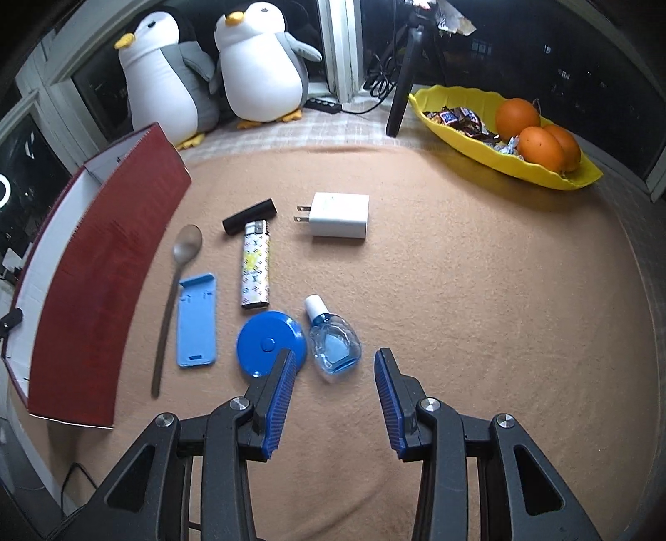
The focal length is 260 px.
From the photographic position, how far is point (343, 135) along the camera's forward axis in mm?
293

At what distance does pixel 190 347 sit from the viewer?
181 millimetres

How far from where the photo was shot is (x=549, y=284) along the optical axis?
0.591ft

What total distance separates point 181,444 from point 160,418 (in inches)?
0.47

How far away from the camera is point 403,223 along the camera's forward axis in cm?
21.9

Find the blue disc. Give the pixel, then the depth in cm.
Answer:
(268, 343), 16.9 cm

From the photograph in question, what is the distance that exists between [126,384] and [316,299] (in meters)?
0.203

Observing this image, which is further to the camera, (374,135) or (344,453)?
(374,135)

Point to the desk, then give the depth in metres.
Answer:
(478, 291), 0.185 metres

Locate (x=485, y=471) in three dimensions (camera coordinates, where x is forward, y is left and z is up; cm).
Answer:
(5.6, -4.9, -5.9)

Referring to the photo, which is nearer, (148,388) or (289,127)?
(148,388)

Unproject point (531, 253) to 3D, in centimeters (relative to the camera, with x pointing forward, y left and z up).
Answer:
(19.6, -19.3, 3.5)

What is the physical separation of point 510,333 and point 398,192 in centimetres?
16.7

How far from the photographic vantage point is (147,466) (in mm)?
47

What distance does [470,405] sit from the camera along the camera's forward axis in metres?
0.149

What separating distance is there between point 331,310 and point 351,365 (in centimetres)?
4.6

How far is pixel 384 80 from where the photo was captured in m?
0.326

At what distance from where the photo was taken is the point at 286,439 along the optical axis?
0.152 m

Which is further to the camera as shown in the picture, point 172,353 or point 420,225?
point 420,225
